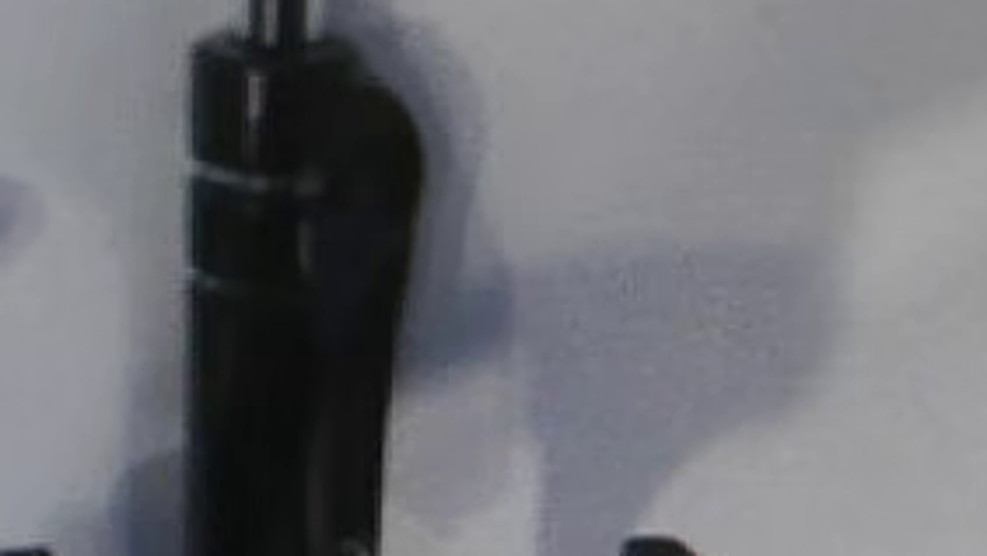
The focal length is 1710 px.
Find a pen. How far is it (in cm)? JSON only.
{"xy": [302, 141], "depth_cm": 11.6}
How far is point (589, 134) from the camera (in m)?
0.125
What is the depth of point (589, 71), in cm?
12.4
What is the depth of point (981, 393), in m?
0.136
